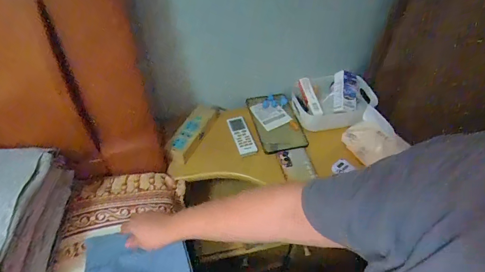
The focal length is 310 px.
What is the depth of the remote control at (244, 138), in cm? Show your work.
Edge pixels: (234, 117), (251, 155)
True size parallel to the image plane ~ 10.4 cm
Size in the image = sqrt((251 - 234)**2 + (155 - 117)**2) = 42 px
Depth = focal length * true size / size in the image = 310 * 10.4 / 42 = 76.8 cm
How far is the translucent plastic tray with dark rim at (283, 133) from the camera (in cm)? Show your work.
Edge pixels: (266, 96), (287, 149)
True size parallel to the image plane ~ 15.5 cm
Size in the image = sqrt((287 - 266)**2 + (149 - 96)**2) = 57 px
Depth = focal length * true size / size in the image = 310 * 15.5 / 57 = 84.3 cm
